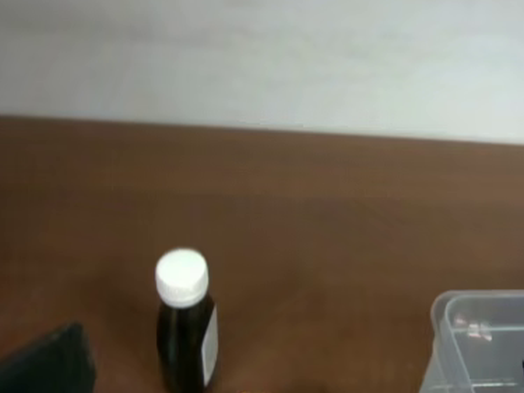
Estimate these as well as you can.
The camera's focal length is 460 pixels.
- how far is the dark bottle at (187, 313) away from the gripper tips
Give it in mm. Tell me briefly.
- The gap from the gripper tips to the dark bottle at (187, 313) is around 195 mm.
